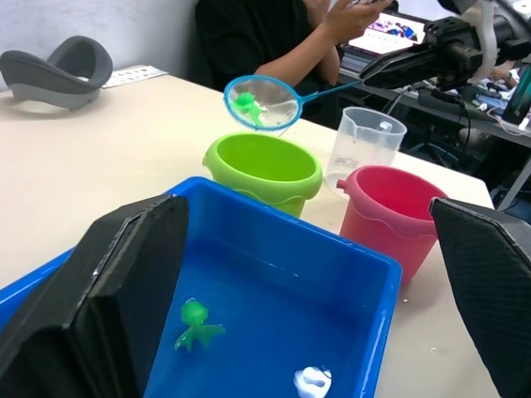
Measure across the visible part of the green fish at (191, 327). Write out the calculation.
True size: about 3.0 cm
Endpoints: (175, 343), (207, 314)
Size in the image = sqrt((207 - 175)^2 + (343 - 314)^2) = 43 px
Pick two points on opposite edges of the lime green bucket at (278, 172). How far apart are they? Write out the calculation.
True size: about 11.4 cm
Endpoints: (212, 144), (318, 190)
Size in the image = sqrt((318 - 212)^2 + (190 - 144)^2) = 116 px
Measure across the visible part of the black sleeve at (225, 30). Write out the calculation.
True size: about 13.4 cm
Endpoints: (200, 39), (251, 21)
Size in the image = sqrt((251 - 200)^2 + (39 - 21)^2) = 54 px
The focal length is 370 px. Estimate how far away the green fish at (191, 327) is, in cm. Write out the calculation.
Depth = focal length * true size / size in the image = 370 * 3.0 / 43 = 25.8 cm
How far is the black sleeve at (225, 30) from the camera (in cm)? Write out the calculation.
Depth = focal length * true size / size in the image = 370 * 13.4 / 54 = 91.8 cm
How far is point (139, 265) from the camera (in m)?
0.07
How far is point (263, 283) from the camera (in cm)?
34.7
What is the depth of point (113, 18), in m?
0.76
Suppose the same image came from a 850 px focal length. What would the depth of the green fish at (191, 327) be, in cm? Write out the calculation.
Depth = focal length * true size / size in the image = 850 * 3.0 / 43 = 59.3 cm
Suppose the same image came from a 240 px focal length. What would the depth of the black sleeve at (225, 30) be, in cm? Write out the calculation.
Depth = focal length * true size / size in the image = 240 * 13.4 / 54 = 59.6 cm
